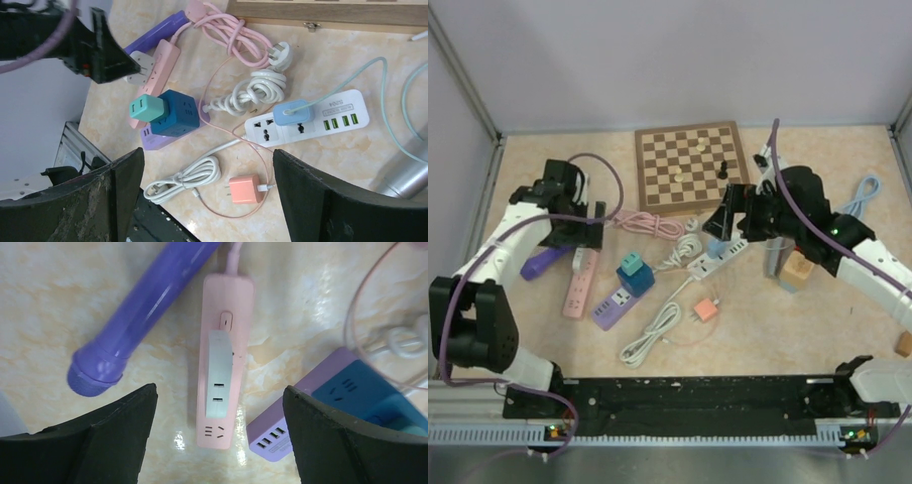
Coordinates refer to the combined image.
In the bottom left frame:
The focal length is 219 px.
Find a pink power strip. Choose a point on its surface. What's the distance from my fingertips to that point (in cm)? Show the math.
Where the fingertips would meet: pixel (217, 391), depth ≈ 14.9 cm
Pink power strip: pixel (227, 297), depth ≈ 18.3 cm
Ahead = object depth - fingertip depth = 18.3 - 14.9 = 3.4 cm
Right of the fingertips ≈ 0.8 cm
Down from the fingertips ≈ -7.4 cm
Total distance = √(ahead² + right² + down²) = √(3.4² + 0.8² + (-7.4)²) = 8.2 cm
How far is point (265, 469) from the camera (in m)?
0.329
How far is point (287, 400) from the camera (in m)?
0.137
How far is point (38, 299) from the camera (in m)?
0.216
